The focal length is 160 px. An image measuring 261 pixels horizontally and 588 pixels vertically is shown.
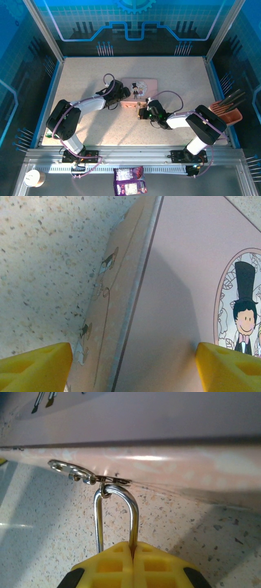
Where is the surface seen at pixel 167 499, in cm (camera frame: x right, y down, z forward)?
(2.6, 0.5, 11.5)

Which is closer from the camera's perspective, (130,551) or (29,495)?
(130,551)

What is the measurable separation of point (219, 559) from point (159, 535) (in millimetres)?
39

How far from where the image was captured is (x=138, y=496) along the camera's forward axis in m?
0.131

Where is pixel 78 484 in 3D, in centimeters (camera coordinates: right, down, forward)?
(-6.0, -0.9, 18.4)

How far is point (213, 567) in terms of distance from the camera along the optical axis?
3.55 inches

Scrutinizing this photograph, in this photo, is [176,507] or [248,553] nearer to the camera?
[248,553]

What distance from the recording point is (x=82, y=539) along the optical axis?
6.33 inches

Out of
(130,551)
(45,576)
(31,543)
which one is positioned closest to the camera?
(130,551)

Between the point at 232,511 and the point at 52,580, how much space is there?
0.191m

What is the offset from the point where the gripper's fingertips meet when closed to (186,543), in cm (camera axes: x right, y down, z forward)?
(3.4, -0.1, 0.8)

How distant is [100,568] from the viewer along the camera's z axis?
0.069 metres

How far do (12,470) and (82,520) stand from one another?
0.278m

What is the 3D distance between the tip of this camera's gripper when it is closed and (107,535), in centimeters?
5.4

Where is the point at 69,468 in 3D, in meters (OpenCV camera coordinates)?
(-0.032, -0.012, 0.084)

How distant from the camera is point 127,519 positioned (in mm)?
132

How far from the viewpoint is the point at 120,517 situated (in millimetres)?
138

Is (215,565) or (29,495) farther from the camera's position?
(29,495)

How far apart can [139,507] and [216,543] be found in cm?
5.9

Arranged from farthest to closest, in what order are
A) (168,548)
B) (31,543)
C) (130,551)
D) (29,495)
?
(29,495), (31,543), (168,548), (130,551)

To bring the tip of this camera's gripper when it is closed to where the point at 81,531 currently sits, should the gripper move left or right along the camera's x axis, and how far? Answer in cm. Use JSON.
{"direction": "left", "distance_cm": 5.3}

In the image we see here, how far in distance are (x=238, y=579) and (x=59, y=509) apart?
7.37 inches

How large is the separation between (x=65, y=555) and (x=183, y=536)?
0.430 ft

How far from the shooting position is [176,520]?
0.356 ft

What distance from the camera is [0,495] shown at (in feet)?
1.161

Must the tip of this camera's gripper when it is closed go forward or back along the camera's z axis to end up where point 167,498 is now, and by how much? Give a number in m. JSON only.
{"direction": "forward", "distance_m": 0.022}

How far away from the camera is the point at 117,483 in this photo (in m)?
0.089
